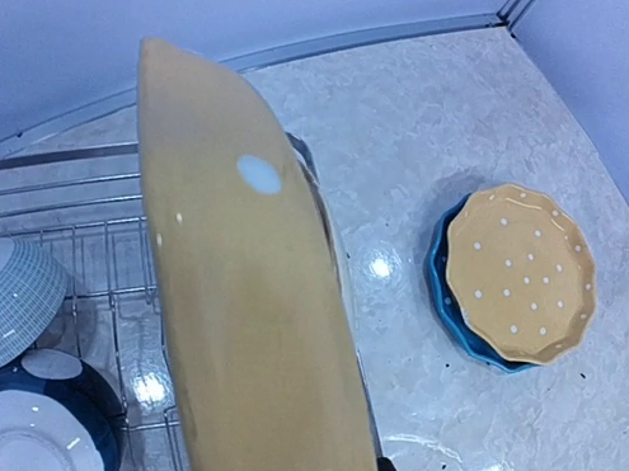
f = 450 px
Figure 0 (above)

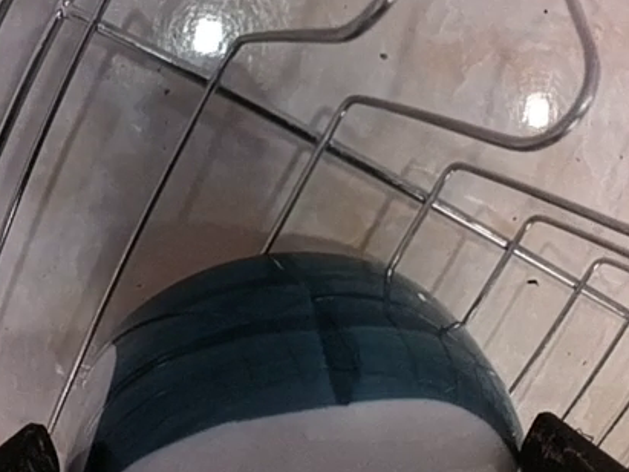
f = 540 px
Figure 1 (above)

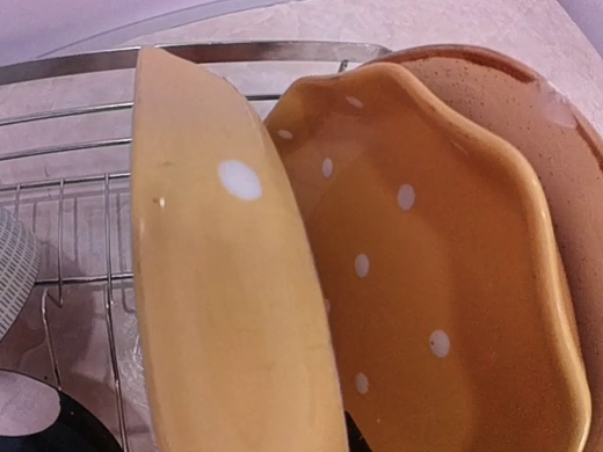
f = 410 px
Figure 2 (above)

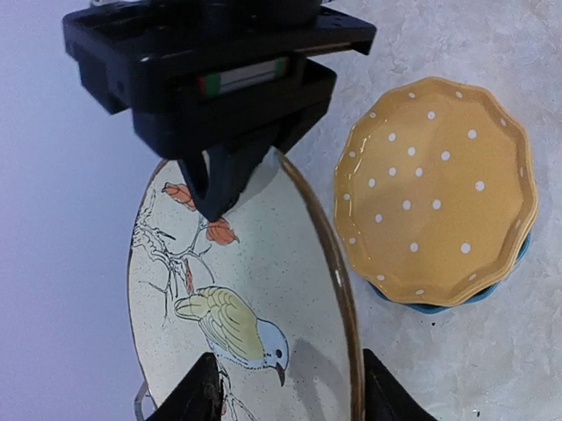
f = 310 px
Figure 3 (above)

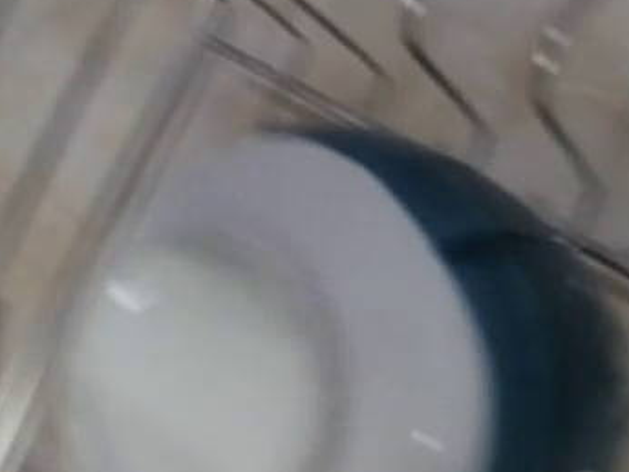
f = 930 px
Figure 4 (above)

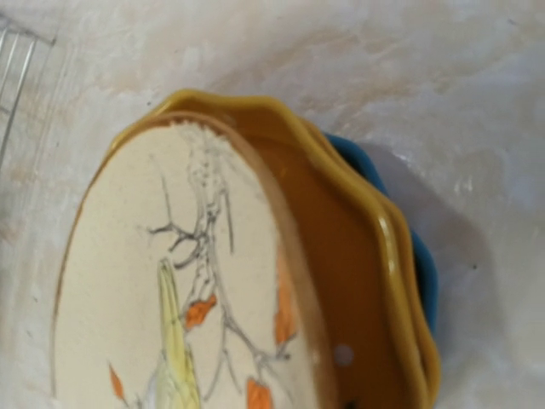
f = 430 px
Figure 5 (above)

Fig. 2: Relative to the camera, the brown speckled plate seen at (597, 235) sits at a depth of 65 mm.
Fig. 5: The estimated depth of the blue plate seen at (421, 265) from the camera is 168 mm.
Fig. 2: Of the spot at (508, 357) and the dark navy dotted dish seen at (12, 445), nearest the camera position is the spot at (508, 357).
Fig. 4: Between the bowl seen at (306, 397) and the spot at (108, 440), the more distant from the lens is the spot at (108, 440).
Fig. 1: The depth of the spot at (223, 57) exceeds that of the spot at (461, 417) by 53 mm.
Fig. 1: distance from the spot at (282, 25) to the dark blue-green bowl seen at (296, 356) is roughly 94 mm
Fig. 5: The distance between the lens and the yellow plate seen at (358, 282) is 107 mm.
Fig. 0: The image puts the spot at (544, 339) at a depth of 414 mm.
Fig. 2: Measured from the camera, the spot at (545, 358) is 67 mm away.
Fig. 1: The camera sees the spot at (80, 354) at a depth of 156 mm.
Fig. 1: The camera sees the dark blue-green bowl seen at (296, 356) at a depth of 91 mm.
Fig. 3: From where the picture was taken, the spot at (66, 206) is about 384 mm away.
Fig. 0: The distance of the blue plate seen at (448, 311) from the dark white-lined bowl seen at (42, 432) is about 350 mm.
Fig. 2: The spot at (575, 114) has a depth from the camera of 70 mm.
